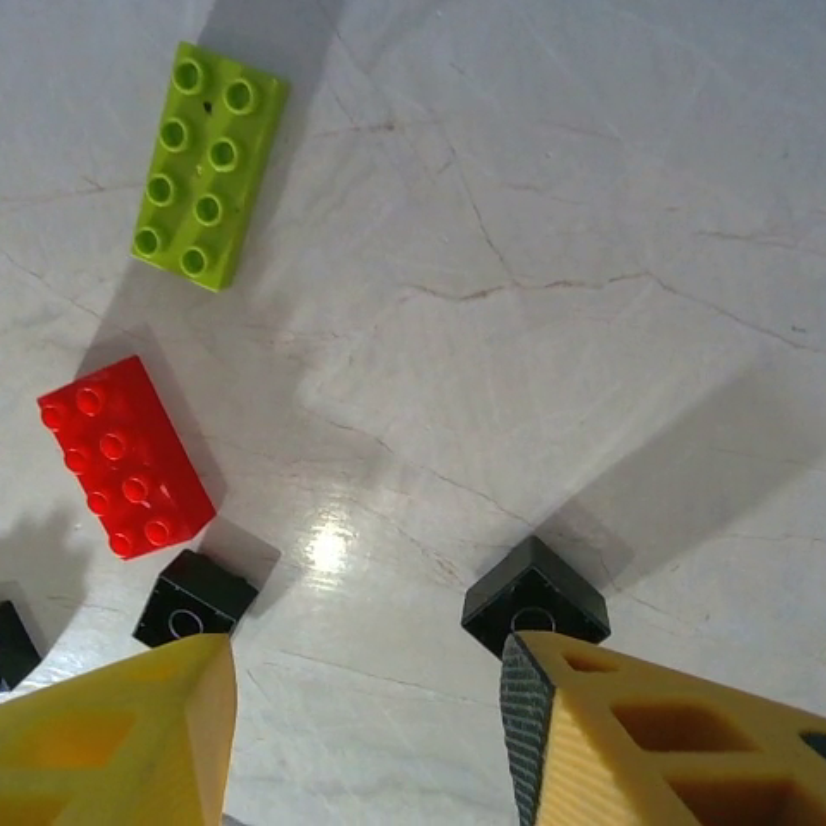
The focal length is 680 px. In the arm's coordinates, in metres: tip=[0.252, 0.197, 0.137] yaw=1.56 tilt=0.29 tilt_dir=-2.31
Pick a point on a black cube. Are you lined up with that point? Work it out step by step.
Black cube: at (537, 594)
Where the gripper would land: (455, 423)
Offset right in the picture: about 0.027 m
Offset up in the picture: about -0.045 m
Picture right, in the arm's axes = (cos(yaw), sin(yaw)) = (cos(1.56), sin(1.56)) = (0.011, 1.000)
Picture up, in the arm's axes = (-sin(yaw), cos(yaw)) = (-1.000, 0.011)
Move = offset right * picture right + offset up * picture up = 0.027 * (0.011, 1.000) + (-0.045) * (-1.000, 0.011) = (0.045, 0.027) m
Target = tip + move = (0.252, 0.197) + (0.045, 0.027) = (0.297, 0.224) m
Length of the move = sqrt(0.045^2 + 0.027^2) = 0.052 m
Lined up (within 0.02 m)? 0.052 >= 0.02, so no
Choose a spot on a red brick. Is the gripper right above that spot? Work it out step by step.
Red brick: at (128, 455)
Where the gripper would land: (455, 423)
Offset right in the picture: about -0.104 m
Offset up in the picture: about -0.011 m
Picture right, in the arm's axes = (cos(yaw), sin(yaw)) = (cos(1.56), sin(1.56)) = (0.011, 1.000)
Picture up, in the arm's axes = (-sin(yaw), cos(yaw)) = (-1.000, 0.011)
Move = offset right * picture right + offset up * picture up = -0.104 * (0.011, 1.000) + (-0.011) * (-1.000, 0.011) = (0.010, -0.104) m
Target = tip + move = (0.252, 0.197) + (0.010, -0.104) = (0.262, 0.093) m
Length of the move = sqrt(0.010^2 + (-0.104)^2) = 0.104 m
Lined up (within 0.02 m)? 0.104 >= 0.02, so no
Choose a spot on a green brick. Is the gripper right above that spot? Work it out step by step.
Green brick: at (209, 164)
Where the gripper would land: (455, 423)
Offset right in the picture: about -0.072 m
Offset up in the picture: about 0.078 m
Picture right, in the arm's axes = (cos(yaw), sin(yaw)) = (cos(1.56), sin(1.56)) = (0.011, 1.000)
Picture up, in the arm's axes = (-sin(yaw), cos(yaw)) = (-1.000, 0.011)
Move = offset right * picture right + offset up * picture up = -0.072 * (0.011, 1.000) + 0.078 * (-1.000, 0.011) = (-0.079, -0.071) m
Target = tip + move = (0.252, 0.197) + (-0.079, -0.071) = (0.173, 0.126) m
Length of the move = sqrt((-0.079)^2 + (-0.071)^2) = 0.106 m
Lined up (within 0.02 m)? 0.106 >= 0.02, so no
